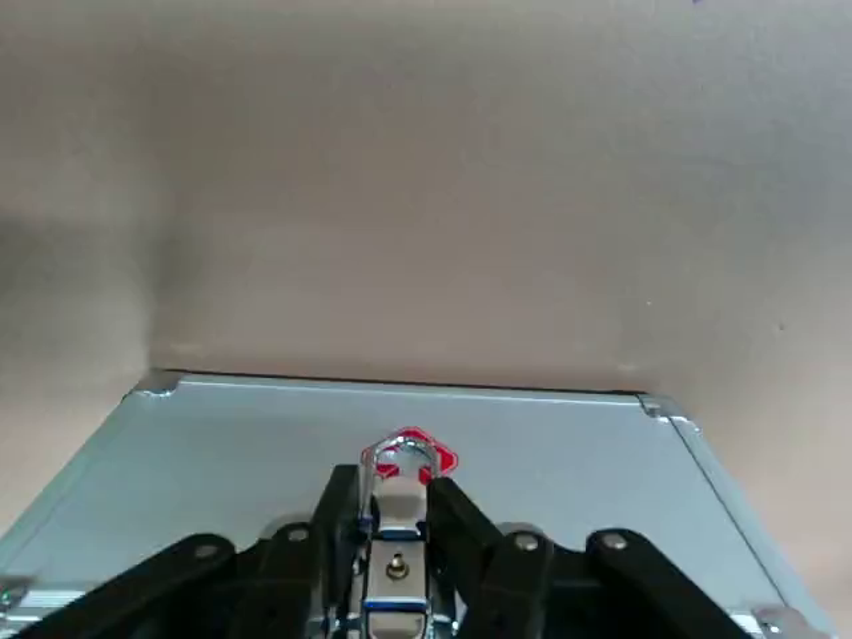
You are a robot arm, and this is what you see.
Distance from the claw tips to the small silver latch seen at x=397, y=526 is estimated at 0.4 in.
